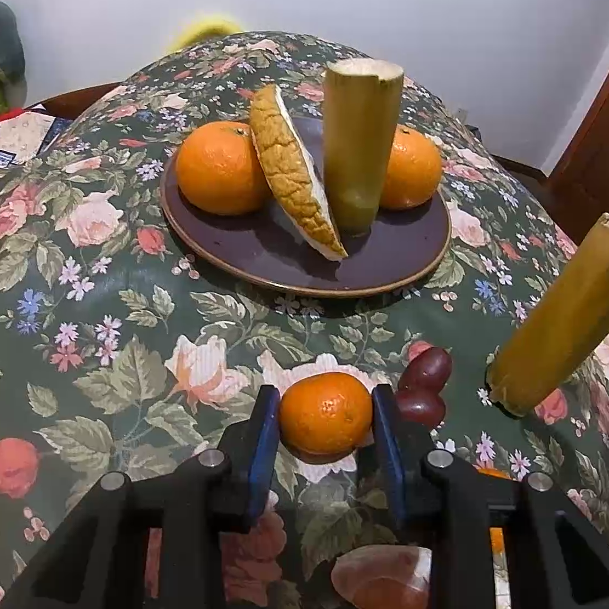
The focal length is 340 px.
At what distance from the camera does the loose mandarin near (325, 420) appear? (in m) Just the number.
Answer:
0.102
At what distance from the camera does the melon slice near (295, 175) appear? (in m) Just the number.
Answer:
0.144
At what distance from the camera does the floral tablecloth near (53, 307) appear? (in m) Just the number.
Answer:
0.125
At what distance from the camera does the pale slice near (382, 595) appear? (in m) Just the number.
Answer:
0.081
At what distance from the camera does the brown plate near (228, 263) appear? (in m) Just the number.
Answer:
0.155
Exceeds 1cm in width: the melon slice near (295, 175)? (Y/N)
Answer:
Y
